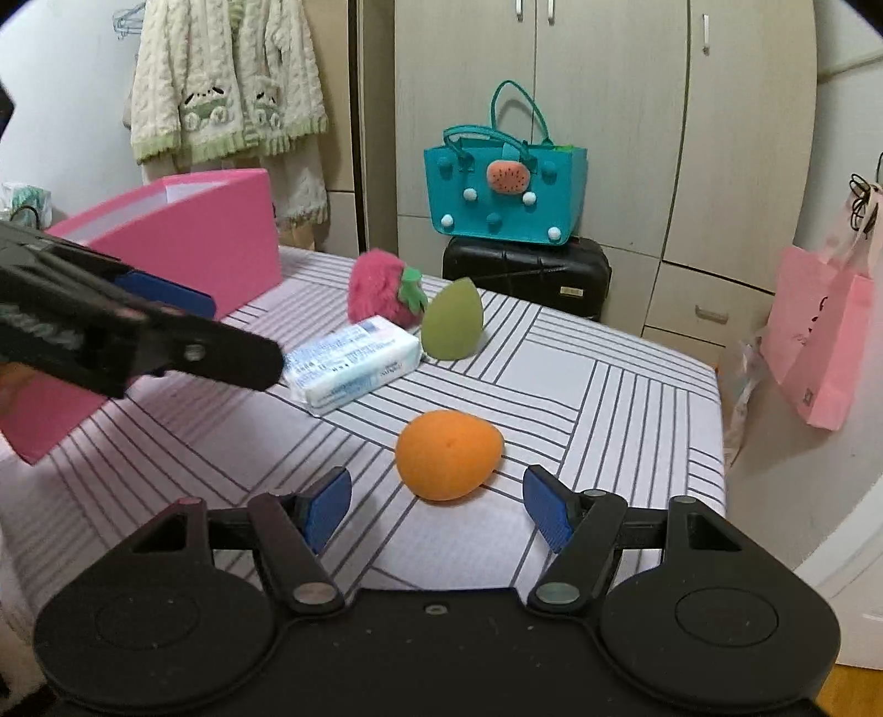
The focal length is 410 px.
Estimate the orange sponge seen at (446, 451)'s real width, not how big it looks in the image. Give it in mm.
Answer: 46mm
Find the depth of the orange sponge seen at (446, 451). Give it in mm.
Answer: 167mm
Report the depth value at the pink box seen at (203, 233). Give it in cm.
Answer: 26.6cm
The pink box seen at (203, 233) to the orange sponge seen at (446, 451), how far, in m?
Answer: 0.252m
